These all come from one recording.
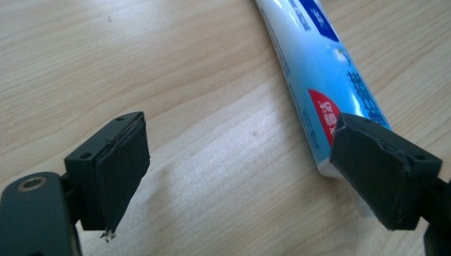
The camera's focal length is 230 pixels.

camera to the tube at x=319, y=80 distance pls Around 120 millimetres.
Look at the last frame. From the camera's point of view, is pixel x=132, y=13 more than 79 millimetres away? Yes.
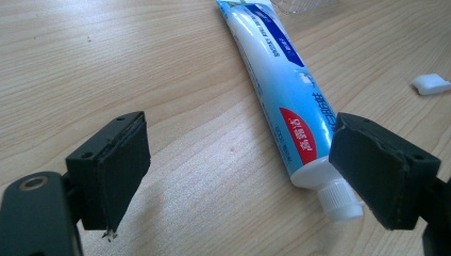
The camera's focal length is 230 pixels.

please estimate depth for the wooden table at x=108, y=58 Around 169 millimetres.
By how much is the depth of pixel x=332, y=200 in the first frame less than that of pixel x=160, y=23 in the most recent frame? 76 millimetres.
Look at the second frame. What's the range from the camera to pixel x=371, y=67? Around 218 millimetres.
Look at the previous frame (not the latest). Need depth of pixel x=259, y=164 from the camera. Around 130 millimetres.
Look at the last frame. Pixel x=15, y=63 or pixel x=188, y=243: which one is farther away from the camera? Pixel x=15, y=63.
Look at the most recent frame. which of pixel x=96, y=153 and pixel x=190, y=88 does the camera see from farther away Pixel x=190, y=88.
